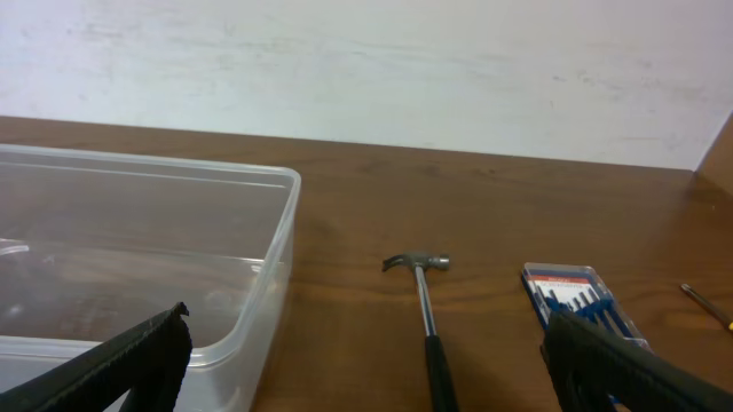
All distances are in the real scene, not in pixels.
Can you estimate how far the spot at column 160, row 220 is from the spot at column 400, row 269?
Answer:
approx. 9.1 inches
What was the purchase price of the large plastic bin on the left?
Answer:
The purchase price of the bin cannot be determined from the photo.
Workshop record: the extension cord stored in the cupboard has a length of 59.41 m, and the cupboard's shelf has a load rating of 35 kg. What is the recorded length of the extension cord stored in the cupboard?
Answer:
It is 59.41 m.
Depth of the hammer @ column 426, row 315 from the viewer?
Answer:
approx. 12.4 inches
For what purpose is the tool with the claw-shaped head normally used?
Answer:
It is a hammer, which is normally used for driving in and pulling out nails.
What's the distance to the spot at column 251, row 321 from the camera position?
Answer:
approx. 7.3 inches
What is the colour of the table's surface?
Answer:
The table's surface is brown.
